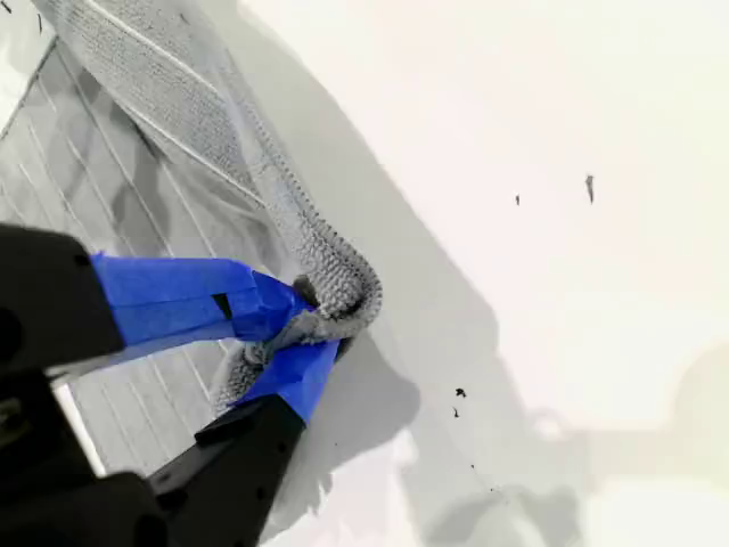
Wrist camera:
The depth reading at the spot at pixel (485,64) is 16.4cm.
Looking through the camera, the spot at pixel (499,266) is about 16.7cm away.
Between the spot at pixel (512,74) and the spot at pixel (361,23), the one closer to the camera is the spot at pixel (512,74).
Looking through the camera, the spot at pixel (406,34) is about 17.6cm away.
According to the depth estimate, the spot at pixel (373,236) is 18.9cm from the camera.
